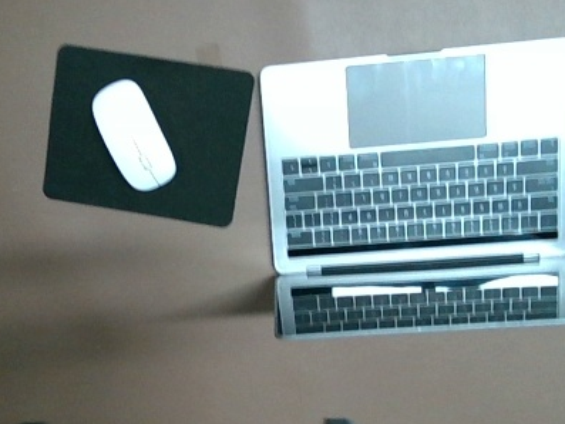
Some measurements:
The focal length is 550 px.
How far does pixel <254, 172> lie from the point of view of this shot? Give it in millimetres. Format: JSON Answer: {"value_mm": 571}
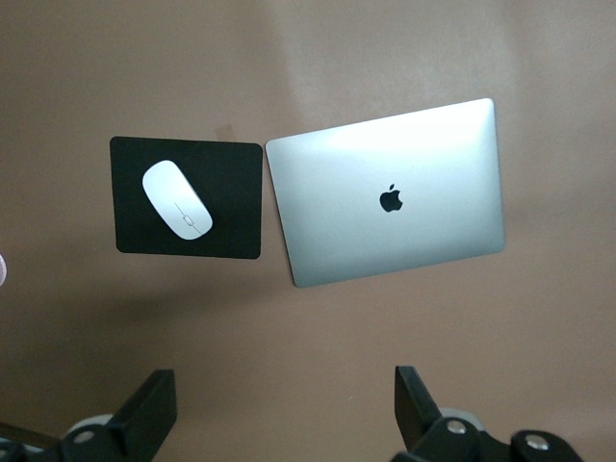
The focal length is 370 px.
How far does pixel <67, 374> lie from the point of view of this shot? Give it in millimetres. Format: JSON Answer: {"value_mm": 576}
